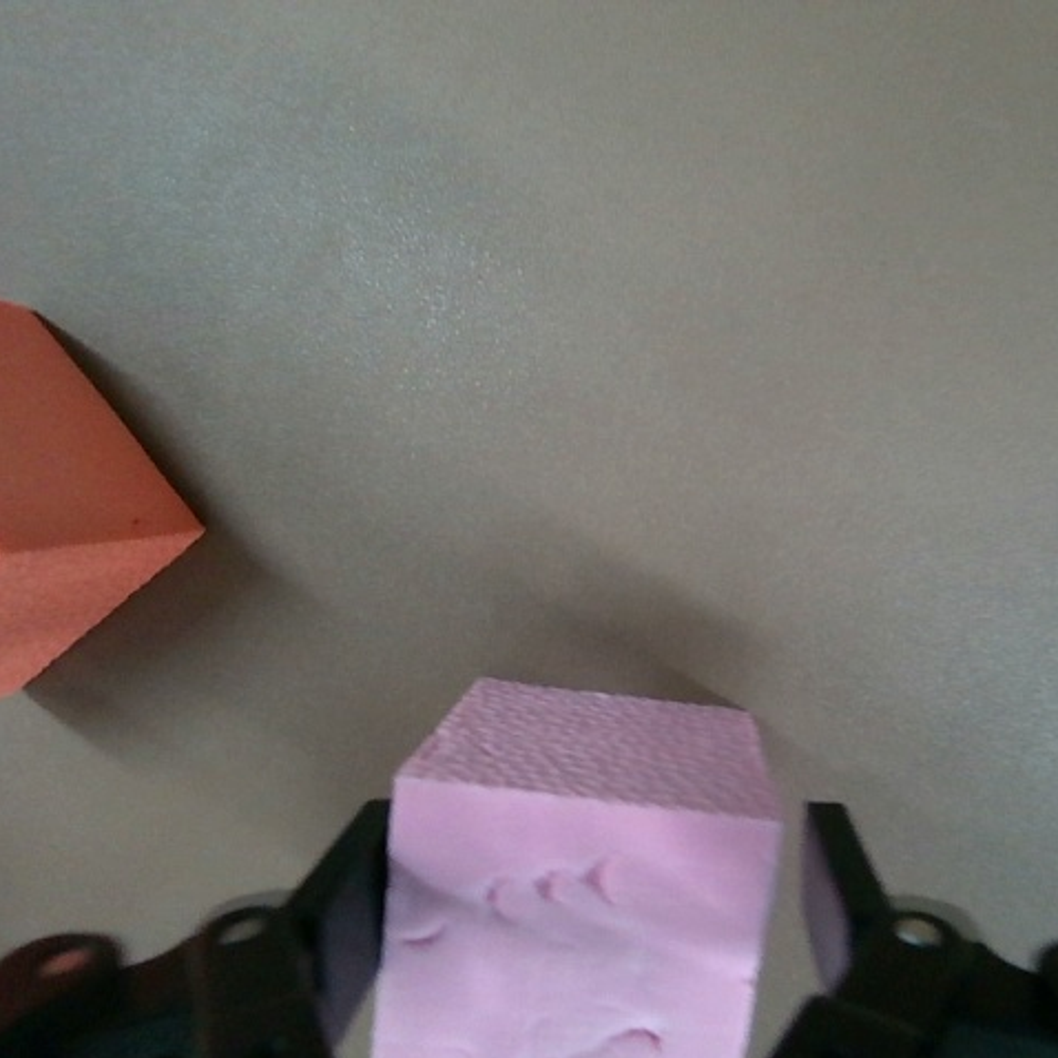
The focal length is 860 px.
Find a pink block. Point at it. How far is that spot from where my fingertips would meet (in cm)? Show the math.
Where the fingertips would meet: at (603, 865), depth ≈ 16.4 cm
Pink block: at (585, 839), depth ≈ 13.0 cm
Ahead = object depth − fingertip depth = 13.0 − 16.4 = -3.4 cm
Right of the fingertips ≈ -0.1 cm
Down from the fingertips ≈ -1.7 cm
Straight-line distance = √(ahead² + right² + down²) = √((-3.4)² + (-0.1)² + (-1.7)²) = 3.8 cm
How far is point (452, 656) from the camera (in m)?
0.190
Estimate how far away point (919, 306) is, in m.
0.180
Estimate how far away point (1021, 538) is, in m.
0.184
